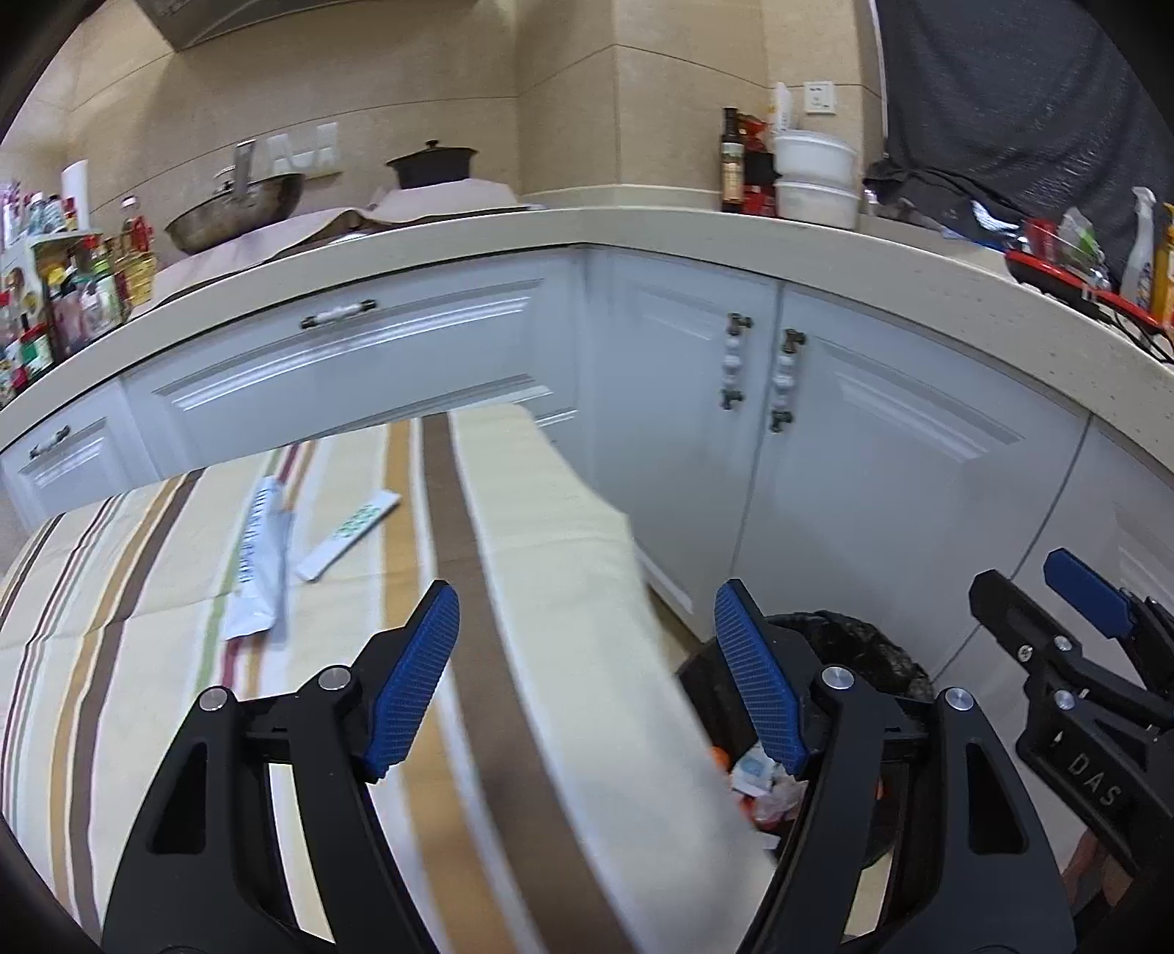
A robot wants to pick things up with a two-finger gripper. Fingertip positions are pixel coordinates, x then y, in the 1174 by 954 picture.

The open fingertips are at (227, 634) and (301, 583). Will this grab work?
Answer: Yes

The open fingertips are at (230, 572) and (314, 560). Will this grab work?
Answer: Yes

